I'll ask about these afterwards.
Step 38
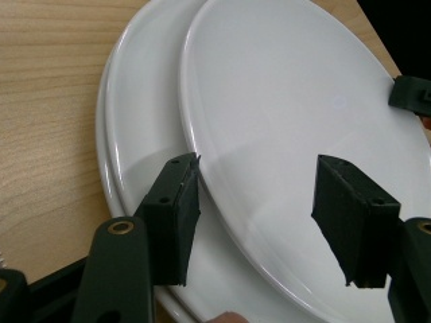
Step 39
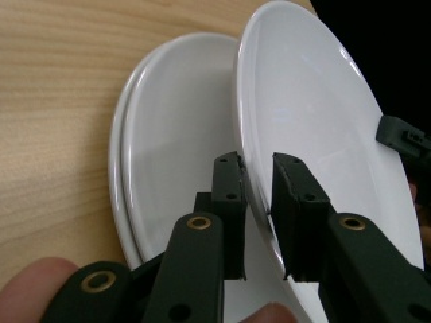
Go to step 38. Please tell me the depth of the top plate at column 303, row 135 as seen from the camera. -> 167 mm.
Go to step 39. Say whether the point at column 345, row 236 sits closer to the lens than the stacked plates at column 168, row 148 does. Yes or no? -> Yes.
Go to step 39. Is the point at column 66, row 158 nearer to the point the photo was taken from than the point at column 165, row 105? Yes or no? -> Yes.
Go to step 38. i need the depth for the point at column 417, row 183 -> 196 mm.
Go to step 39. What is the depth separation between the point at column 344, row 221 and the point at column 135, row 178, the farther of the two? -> 46 mm.
